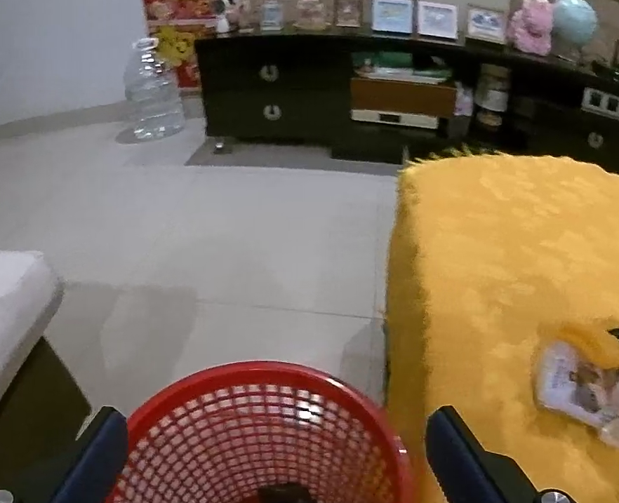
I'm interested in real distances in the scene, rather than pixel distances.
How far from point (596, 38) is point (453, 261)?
164.6cm

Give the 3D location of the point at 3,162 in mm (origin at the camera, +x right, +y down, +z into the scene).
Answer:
(-1550, -509, 1793)

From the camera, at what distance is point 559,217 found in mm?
512

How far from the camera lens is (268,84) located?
1367mm

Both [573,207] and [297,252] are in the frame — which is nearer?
[573,207]

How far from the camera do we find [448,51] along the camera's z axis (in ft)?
3.941

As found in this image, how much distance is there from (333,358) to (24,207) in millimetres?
1322

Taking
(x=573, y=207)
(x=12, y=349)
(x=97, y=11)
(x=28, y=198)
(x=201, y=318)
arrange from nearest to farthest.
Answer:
(x=12, y=349), (x=573, y=207), (x=201, y=318), (x=28, y=198), (x=97, y=11)

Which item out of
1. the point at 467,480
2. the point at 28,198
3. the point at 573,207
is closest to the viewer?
the point at 467,480

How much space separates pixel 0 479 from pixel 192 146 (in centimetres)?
146.7

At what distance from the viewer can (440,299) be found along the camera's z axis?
0.392 m

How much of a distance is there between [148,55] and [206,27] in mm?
275

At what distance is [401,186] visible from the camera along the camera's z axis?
0.582 m

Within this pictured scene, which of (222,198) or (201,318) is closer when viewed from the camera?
(201,318)

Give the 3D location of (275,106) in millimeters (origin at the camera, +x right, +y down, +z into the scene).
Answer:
(-109, -494, 1418)

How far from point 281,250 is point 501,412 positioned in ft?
2.764

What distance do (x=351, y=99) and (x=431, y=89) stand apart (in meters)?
0.277

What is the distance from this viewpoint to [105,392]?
2.480 feet

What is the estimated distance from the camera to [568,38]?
1.184 metres

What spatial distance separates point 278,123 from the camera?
1.455 m

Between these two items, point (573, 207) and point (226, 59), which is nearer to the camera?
point (573, 207)

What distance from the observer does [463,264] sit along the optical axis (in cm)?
43.3

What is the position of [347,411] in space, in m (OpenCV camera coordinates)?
(0.029, 0.116, 0.300)
